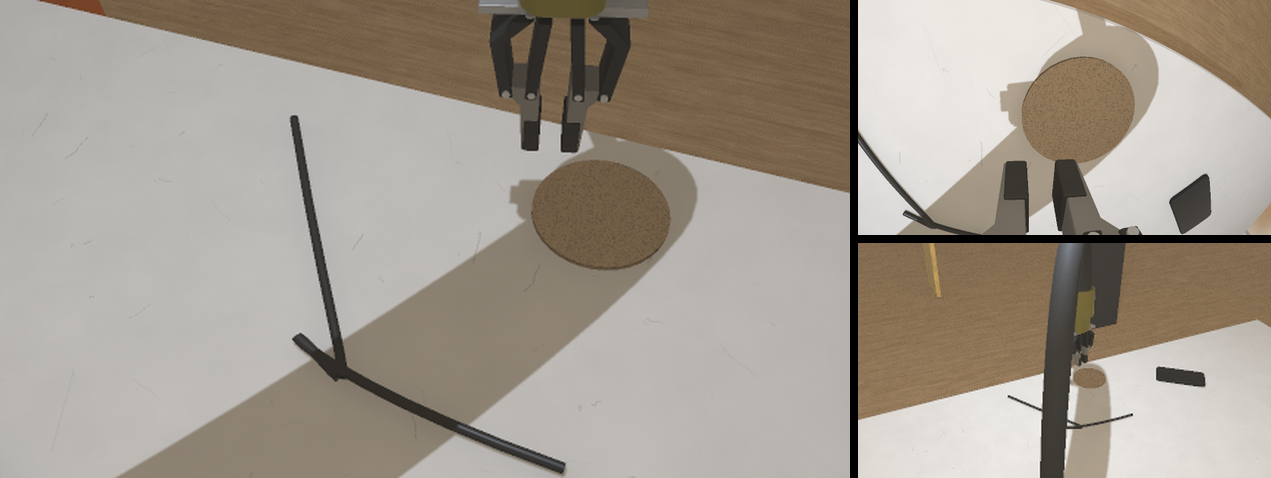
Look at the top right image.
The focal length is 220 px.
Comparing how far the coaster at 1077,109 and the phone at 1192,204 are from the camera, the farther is the phone.
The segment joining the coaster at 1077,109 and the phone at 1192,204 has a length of 25 cm.
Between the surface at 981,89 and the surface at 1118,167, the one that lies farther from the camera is the surface at 1118,167.
